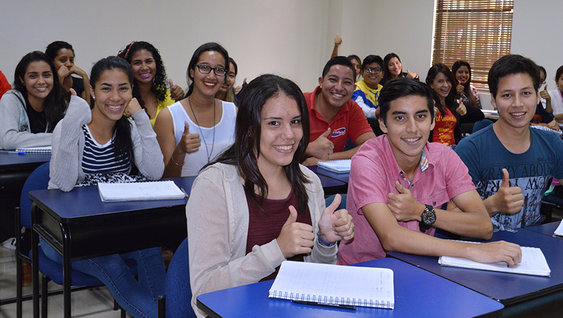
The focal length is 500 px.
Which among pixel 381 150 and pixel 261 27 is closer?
pixel 381 150

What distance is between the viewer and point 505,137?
2.04 meters

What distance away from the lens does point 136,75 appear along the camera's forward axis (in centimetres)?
338

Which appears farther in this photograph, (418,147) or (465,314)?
(418,147)

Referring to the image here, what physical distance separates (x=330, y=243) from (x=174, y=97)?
3066 millimetres

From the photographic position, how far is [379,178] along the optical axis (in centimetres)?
171

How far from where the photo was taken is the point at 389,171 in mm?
1780

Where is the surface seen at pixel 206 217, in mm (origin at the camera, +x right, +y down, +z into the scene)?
(-200, 156, 1353)

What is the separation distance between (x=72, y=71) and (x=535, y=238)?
3933mm

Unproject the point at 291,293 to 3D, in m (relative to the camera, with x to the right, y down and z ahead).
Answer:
(0.02, 0.30, 1.13)

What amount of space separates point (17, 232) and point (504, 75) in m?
2.12

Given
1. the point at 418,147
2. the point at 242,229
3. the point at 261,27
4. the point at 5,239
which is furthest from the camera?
the point at 261,27

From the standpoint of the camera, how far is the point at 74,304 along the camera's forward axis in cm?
271

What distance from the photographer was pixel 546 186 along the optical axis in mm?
2094

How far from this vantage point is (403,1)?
804 cm

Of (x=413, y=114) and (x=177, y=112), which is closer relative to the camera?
(x=413, y=114)

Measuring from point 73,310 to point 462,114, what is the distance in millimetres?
3909

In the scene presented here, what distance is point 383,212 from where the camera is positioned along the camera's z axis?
161cm

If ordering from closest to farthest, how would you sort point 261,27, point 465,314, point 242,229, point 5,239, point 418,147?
point 465,314
point 242,229
point 418,147
point 5,239
point 261,27

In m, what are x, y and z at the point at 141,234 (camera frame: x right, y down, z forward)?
(-0.54, 0.29, 1.95)

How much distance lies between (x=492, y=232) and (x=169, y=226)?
1210 millimetres

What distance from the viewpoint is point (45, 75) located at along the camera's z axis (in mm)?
3252

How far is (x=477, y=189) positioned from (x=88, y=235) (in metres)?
1.51
